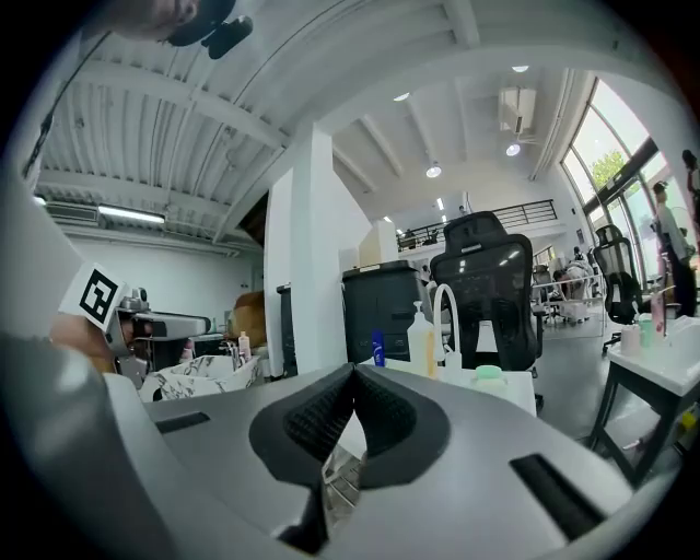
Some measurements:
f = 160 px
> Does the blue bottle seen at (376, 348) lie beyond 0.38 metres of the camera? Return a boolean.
true
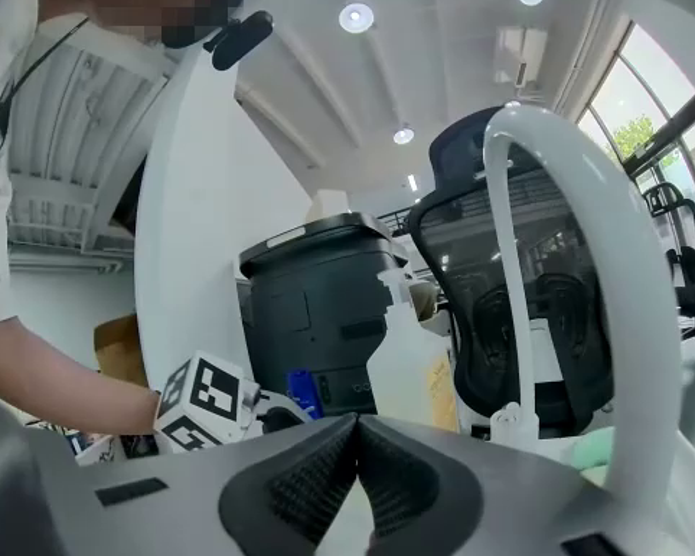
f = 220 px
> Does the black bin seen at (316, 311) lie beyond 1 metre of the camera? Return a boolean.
false
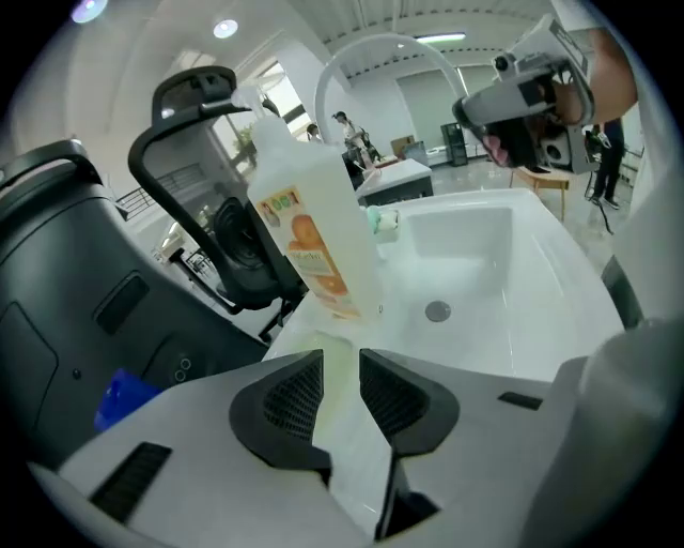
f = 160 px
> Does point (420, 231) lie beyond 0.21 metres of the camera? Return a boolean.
true
